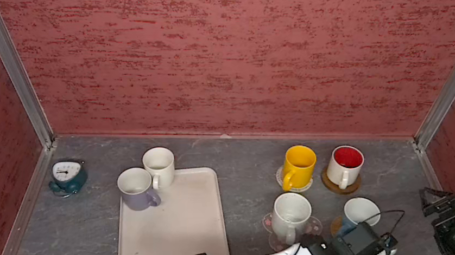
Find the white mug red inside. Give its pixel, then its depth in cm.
(346, 162), 109.1 cm
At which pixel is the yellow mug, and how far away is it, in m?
(299, 161), 1.090 m
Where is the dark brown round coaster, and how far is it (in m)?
(324, 179), 1.125 m
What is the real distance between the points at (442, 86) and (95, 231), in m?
1.04
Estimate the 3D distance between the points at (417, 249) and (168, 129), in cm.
79.1
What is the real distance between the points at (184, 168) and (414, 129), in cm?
73.5
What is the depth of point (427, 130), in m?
1.23
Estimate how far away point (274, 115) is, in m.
1.20
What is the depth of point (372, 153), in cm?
121.1
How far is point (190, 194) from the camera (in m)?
1.10
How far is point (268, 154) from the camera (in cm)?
121.3
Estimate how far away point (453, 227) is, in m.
0.72
